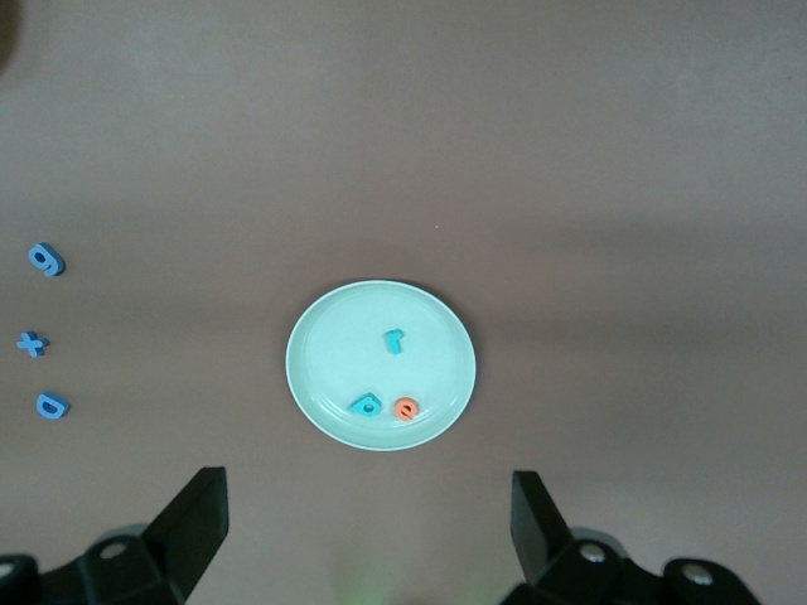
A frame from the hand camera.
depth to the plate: 0.523 m
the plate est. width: 0.197 m
